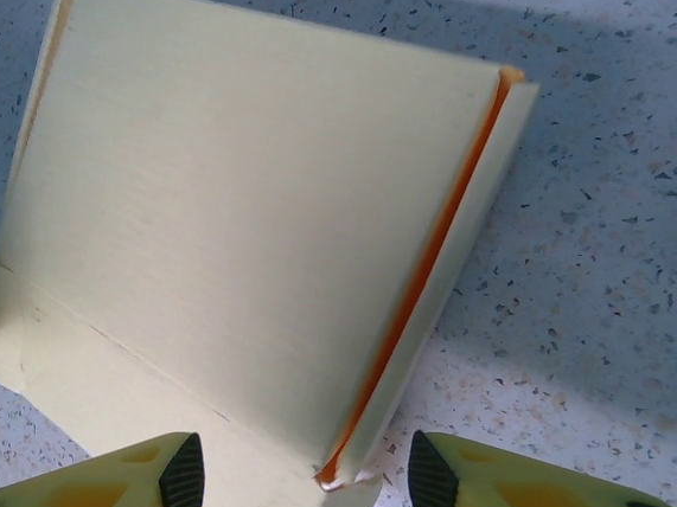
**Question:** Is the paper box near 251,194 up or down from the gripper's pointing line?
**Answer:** up

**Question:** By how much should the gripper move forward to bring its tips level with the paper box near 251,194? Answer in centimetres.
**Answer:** 4.7

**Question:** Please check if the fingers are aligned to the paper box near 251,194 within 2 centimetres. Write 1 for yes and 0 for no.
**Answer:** 0

